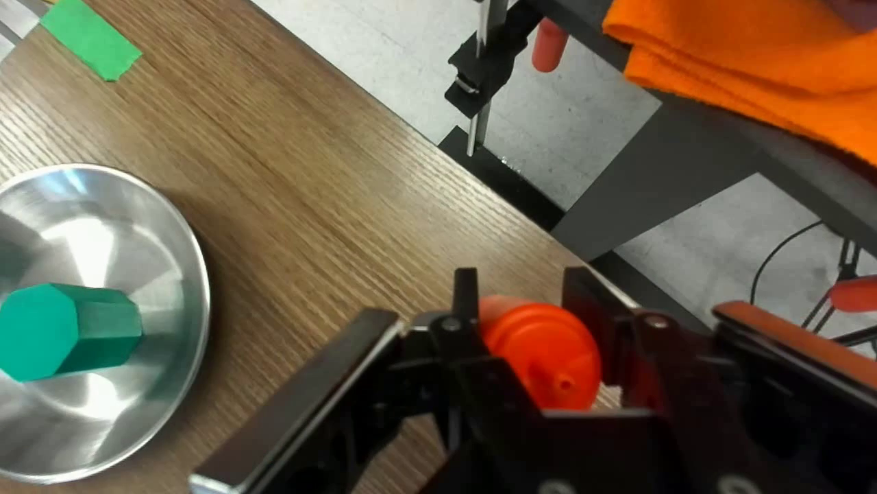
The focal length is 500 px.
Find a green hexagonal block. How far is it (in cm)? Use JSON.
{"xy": [41, 336], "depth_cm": 20.4}
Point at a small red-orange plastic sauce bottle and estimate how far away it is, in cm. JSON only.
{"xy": [548, 350], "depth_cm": 13.3}
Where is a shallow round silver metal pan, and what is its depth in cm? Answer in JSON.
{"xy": [172, 274], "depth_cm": 24.8}
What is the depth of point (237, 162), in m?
0.26
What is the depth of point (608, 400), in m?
0.23
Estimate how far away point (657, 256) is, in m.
1.08
